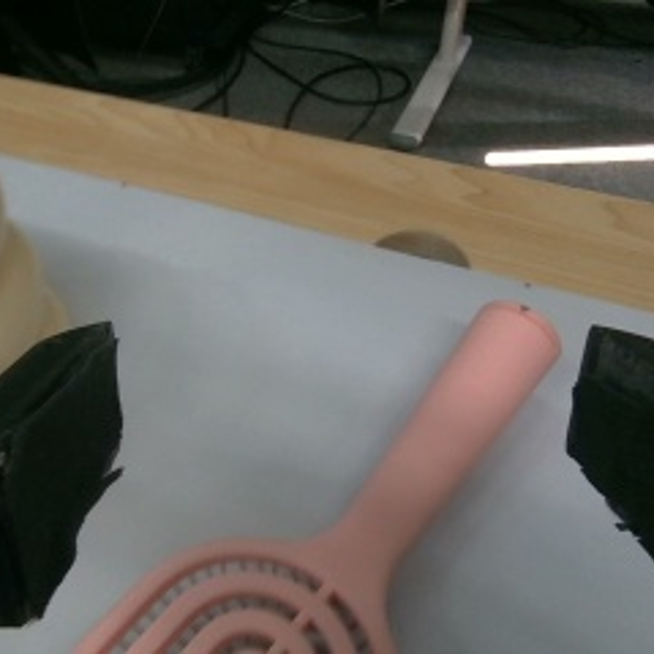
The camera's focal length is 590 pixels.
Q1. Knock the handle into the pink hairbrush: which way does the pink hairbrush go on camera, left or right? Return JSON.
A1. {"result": "left"}

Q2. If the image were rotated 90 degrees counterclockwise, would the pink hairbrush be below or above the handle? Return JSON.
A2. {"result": "below"}

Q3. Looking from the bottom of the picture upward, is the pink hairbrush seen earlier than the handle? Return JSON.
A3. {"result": "yes"}

